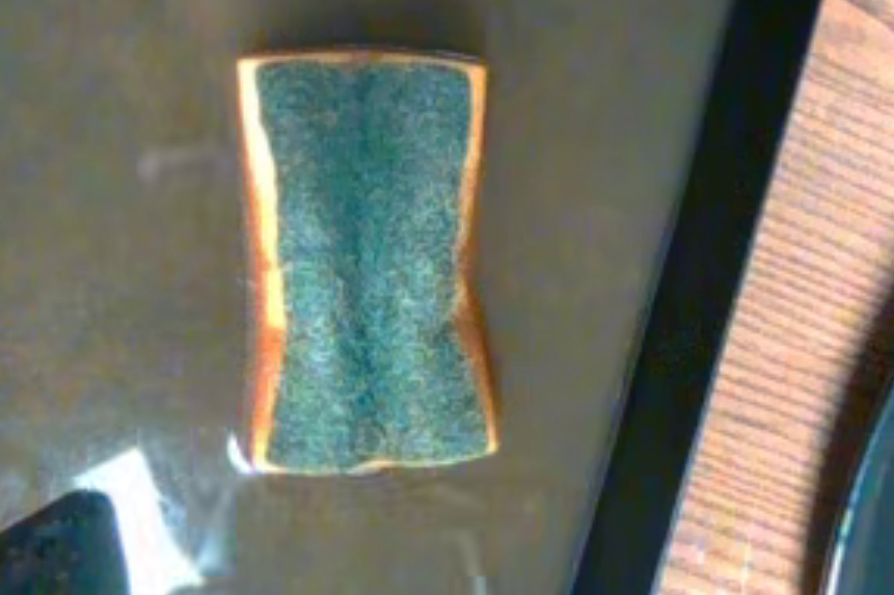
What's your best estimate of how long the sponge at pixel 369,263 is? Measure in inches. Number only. 3.7
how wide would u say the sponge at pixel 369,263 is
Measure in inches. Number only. 2.0
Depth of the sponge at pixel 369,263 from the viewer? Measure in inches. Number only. 8.8
